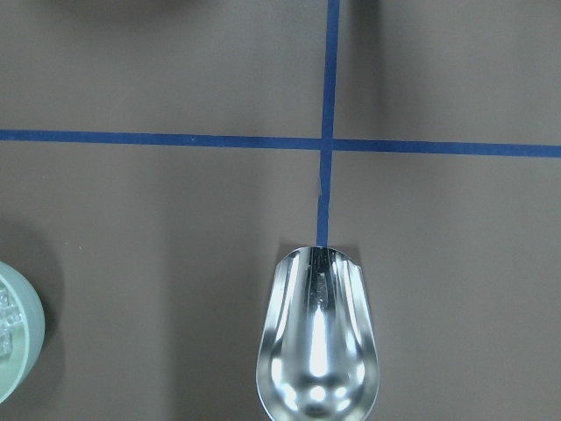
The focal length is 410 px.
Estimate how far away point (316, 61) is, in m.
0.352
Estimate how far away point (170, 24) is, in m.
0.360
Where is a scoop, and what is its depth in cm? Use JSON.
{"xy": [316, 374], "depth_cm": 32.7}
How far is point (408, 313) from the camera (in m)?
0.354
